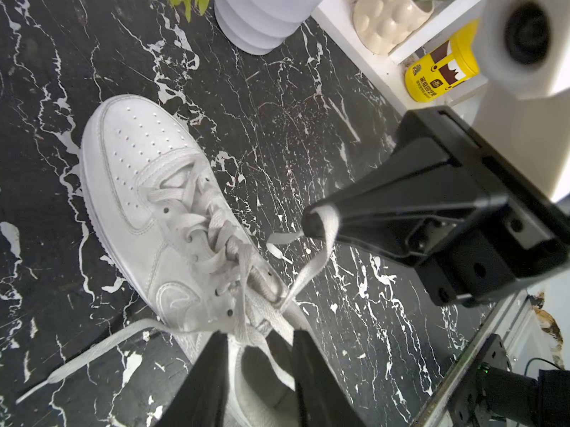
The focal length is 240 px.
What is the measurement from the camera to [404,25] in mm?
379

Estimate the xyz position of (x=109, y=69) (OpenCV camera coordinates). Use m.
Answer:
(-0.168, -0.129, 0.209)

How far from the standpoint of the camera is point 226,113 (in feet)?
0.883

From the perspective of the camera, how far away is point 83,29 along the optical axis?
0.202 m

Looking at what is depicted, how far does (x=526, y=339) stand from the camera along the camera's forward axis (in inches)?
21.90

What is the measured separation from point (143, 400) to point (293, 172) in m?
0.258

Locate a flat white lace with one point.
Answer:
[331,222]

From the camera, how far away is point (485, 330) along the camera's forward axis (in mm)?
484

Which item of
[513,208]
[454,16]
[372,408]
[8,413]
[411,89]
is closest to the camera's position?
[513,208]

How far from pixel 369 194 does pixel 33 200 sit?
24.1 centimetres

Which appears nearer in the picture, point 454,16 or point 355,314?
point 355,314

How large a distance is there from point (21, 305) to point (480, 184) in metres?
0.292

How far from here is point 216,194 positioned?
0.527 feet

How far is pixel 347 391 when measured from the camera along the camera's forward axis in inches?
11.57

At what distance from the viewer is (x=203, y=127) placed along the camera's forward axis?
0.251 m

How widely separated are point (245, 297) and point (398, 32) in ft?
1.483

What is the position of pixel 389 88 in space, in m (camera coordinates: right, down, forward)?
(0.182, -0.209, 0.440)

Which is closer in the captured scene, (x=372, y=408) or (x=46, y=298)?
(x=46, y=298)
